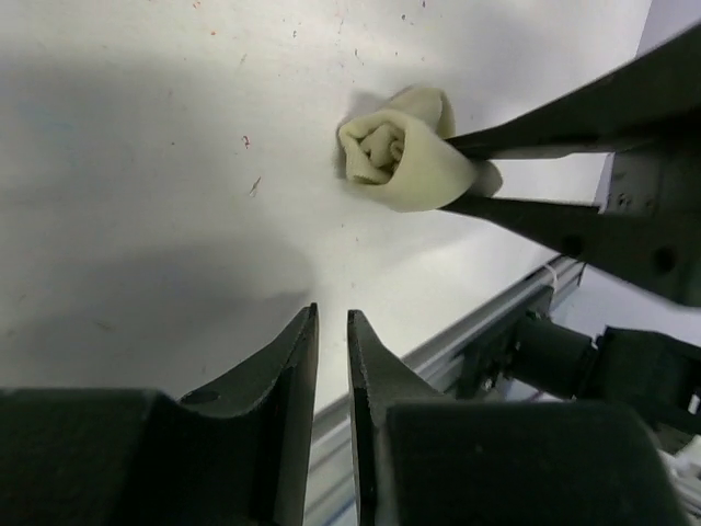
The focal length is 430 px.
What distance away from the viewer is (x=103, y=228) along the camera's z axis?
10.4 centimetres

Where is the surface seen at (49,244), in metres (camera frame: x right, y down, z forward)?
(-0.068, -0.005, 0.096)

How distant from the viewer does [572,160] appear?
417 mm

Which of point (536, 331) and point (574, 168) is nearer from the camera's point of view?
point (536, 331)

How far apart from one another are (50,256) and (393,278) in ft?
0.499

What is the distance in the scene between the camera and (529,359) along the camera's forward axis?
375 mm

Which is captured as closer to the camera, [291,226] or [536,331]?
[291,226]

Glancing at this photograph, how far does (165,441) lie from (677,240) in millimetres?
114

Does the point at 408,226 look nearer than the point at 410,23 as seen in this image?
No

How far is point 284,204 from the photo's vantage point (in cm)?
14.6

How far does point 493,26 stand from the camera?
21.9cm

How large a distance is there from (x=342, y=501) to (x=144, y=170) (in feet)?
0.701

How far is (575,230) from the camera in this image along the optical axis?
133 mm

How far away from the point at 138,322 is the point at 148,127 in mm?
52

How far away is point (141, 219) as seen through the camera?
110 millimetres

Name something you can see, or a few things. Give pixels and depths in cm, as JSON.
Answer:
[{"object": "roll", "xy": [394, 159], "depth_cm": 15.5}]

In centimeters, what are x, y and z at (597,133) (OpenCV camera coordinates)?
(7.4, -3.9, 12.6)

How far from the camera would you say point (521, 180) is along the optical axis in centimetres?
32.1
